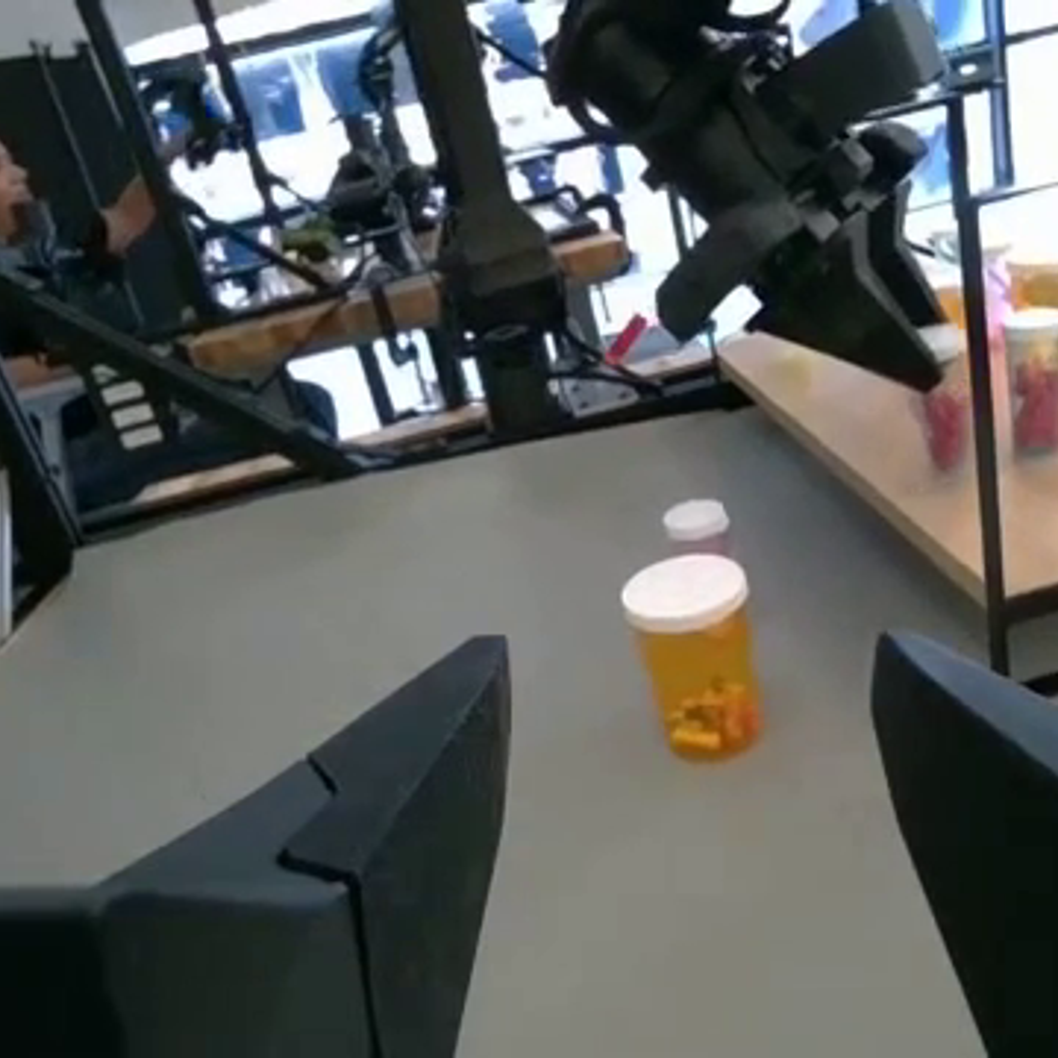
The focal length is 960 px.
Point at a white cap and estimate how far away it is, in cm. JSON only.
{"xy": [683, 592], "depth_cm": 34.2}
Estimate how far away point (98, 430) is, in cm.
184.0
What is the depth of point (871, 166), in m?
0.407
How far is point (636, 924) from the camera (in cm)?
28.8
